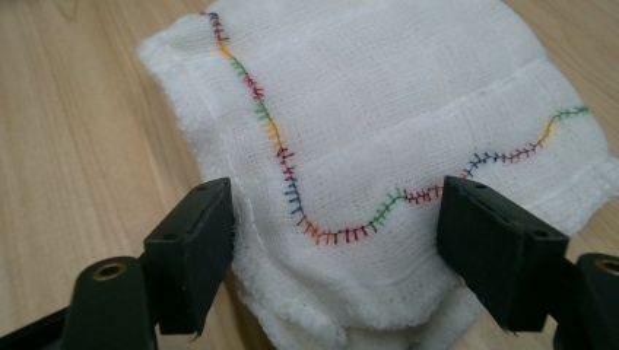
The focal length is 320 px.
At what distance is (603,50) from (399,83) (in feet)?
0.49

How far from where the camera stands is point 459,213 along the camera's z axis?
0.269ft

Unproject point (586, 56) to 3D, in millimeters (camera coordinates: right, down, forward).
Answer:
(147, -64, 167)

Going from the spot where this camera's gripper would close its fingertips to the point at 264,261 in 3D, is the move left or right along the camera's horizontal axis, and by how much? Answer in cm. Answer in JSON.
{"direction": "left", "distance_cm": 2.1}

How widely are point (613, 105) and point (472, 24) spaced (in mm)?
89

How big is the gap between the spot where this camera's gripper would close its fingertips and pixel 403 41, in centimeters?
6.2

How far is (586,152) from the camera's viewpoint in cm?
11.1

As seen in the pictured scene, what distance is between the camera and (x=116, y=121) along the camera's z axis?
12.3 cm

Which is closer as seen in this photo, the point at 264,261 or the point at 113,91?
the point at 264,261

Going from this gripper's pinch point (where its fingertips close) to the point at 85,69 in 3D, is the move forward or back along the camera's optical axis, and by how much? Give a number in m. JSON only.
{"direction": "forward", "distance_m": 0.022}

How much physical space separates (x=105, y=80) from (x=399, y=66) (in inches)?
4.67

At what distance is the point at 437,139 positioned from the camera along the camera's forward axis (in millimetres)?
100

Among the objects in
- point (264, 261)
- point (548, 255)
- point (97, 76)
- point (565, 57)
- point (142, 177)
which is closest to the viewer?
point (548, 255)

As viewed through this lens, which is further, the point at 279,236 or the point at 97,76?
the point at 97,76

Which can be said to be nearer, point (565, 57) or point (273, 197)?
point (273, 197)

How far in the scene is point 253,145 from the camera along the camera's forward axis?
0.307ft

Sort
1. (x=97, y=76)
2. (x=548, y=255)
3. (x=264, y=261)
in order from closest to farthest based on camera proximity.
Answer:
(x=548, y=255) → (x=264, y=261) → (x=97, y=76)

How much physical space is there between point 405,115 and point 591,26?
16.5 centimetres

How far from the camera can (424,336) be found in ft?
0.28

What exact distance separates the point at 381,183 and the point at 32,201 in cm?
11.5

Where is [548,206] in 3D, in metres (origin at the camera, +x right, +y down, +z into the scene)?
(0.076, 0.010, 0.100)

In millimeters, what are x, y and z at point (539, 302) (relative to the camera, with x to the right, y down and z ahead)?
(48, 26, 65)

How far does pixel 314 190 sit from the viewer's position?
89 mm

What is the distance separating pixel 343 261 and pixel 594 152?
0.10 metres

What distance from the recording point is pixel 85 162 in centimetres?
11.4

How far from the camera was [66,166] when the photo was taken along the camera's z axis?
0.11 meters

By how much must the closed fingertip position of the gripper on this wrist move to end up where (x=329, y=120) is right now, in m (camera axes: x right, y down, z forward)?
(-0.003, -0.025, -0.015)
